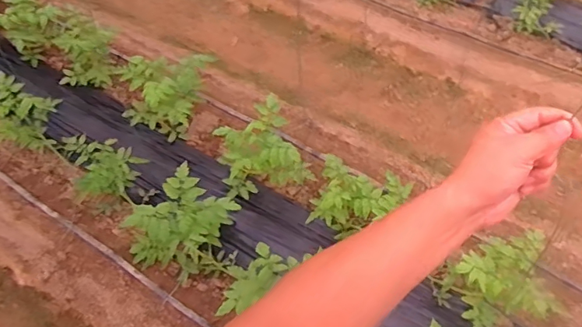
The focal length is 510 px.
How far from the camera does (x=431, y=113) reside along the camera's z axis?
2.116 m

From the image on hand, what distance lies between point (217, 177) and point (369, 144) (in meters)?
0.577

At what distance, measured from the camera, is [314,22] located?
234.3 cm

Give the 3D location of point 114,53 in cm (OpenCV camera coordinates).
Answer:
(-74.5, -46.5, 216.5)

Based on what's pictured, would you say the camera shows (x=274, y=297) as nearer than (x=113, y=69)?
Yes

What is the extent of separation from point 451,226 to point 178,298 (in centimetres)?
121.7

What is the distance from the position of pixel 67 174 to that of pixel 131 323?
66.2cm

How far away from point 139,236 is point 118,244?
91 mm

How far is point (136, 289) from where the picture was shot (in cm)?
152.5

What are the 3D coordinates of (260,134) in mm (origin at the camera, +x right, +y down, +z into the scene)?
(-96, -91, 1592)

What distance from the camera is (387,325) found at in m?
1.518

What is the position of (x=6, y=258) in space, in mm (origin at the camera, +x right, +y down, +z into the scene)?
(-920, 308, 1657)

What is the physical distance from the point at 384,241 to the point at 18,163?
1.775 m

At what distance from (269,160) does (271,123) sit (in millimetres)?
148

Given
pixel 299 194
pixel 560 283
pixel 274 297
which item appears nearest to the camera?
pixel 274 297

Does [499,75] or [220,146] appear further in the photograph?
[499,75]

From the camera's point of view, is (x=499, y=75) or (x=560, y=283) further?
(x=499, y=75)

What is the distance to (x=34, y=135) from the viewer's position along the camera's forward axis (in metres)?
1.857

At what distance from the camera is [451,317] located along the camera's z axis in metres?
1.458

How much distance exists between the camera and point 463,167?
0.478m

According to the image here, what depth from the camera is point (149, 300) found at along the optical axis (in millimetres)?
1501

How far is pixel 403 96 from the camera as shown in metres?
2.171

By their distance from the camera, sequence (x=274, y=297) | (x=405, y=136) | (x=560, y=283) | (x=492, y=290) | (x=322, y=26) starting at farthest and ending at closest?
(x=322, y=26), (x=405, y=136), (x=560, y=283), (x=492, y=290), (x=274, y=297)
